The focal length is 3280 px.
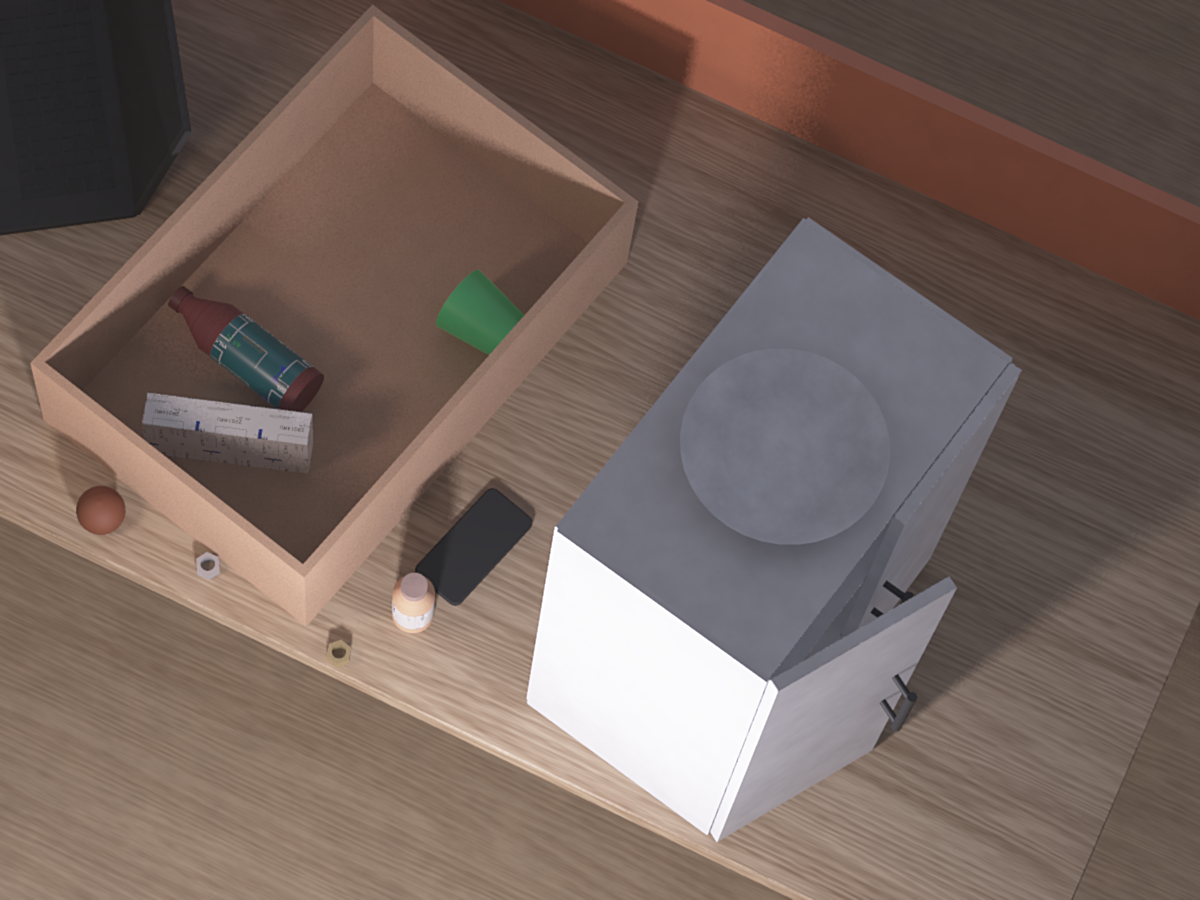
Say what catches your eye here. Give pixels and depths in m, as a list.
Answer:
- laptop (86, 109): 3.971 m
- plate (785, 446): 3.263 m

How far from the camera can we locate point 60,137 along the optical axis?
3.956m

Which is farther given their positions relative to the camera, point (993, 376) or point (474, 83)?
point (474, 83)

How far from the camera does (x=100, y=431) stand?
12.150 ft

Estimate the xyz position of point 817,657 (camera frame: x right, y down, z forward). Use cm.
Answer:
(21.2, 20.2, 318.8)

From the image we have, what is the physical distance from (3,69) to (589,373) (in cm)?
80.8

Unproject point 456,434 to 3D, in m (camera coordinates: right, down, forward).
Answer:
(-0.166, -0.018, 3.782)

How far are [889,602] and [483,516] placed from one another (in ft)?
1.592

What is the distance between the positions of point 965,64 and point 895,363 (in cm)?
159.1

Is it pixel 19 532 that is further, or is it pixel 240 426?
pixel 19 532

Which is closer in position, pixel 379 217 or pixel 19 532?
pixel 379 217

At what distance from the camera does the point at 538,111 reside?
158.58 inches

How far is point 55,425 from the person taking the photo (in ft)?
12.525

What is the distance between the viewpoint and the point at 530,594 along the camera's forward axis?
3797 millimetres

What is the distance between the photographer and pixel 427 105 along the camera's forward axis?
3966 millimetres

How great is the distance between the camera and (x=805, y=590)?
3.213m

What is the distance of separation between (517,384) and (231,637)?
0.736 metres

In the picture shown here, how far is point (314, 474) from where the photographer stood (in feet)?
12.565
